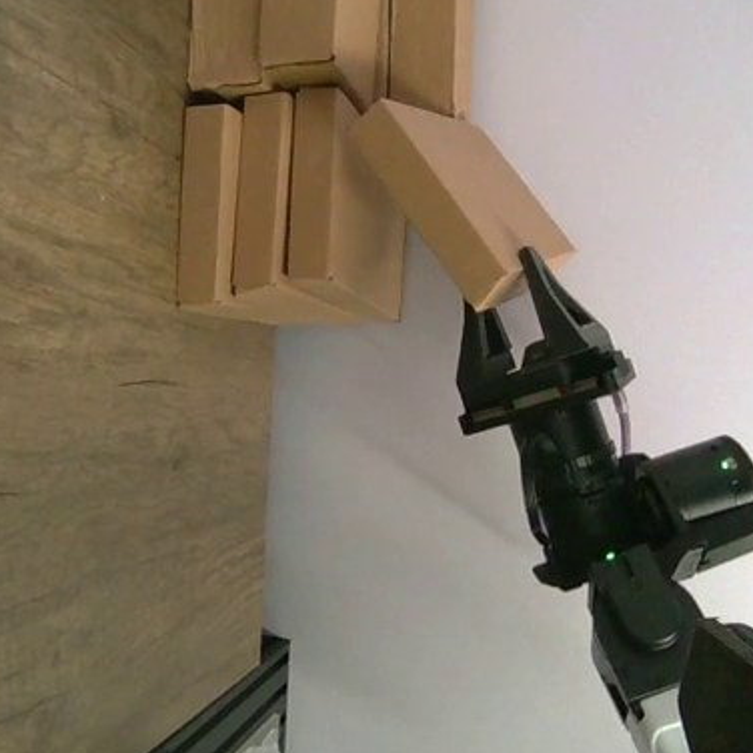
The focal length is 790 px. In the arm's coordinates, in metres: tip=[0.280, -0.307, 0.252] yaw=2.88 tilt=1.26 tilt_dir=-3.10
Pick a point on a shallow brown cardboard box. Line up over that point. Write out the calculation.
Shallow brown cardboard box: pixel (437, 163)
Going straight down, the gripper lands: left of the image
Error right in the image ≈ 0.425 m
Error up in the image ≈ 0.116 m
Image right, in the arm's axes = (cos(yaw), sin(yaw)) = (cos(2.88), sin(2.88)) = (-0.966, 0.259)
Image up, in the arm's axes = (-sin(yaw), cos(yaw)) = (-0.259, -0.966)
Move = error right * image right + error up * image up = 0.425 * (-0.966, 0.259) + 0.116 * (-0.259, -0.966) = (-0.441, -0.002) m
New position = tip + move = (0.280, -0.307) + (-0.441, -0.002) = (-0.161, -0.309) m
Length of the move = sqrt((-0.441)^2 + (-0.002)^2) = 0.441 m
Lined up to begin with (within 0.02 m)? 0.441 >= 0.02, so no
